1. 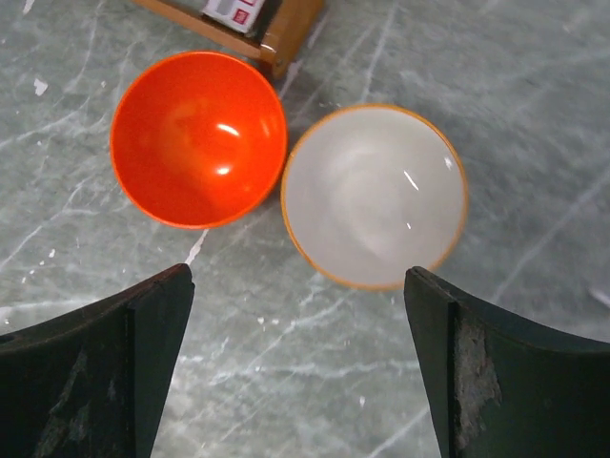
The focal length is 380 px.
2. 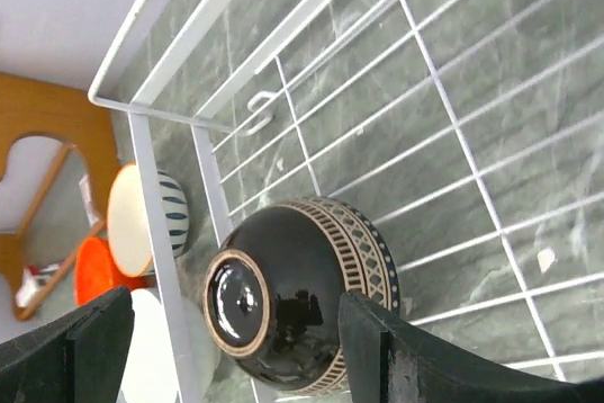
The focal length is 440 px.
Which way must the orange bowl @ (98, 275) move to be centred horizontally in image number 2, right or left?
Right.
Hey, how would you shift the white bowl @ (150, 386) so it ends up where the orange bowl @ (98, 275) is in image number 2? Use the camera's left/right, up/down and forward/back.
9.8 centimetres left, then 8.8 centimetres up, then 14.8 centimetres forward.
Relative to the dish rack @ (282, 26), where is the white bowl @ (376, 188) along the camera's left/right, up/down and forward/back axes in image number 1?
6.3 centimetres right, then 10.8 centimetres down, then 0.7 centimetres forward.
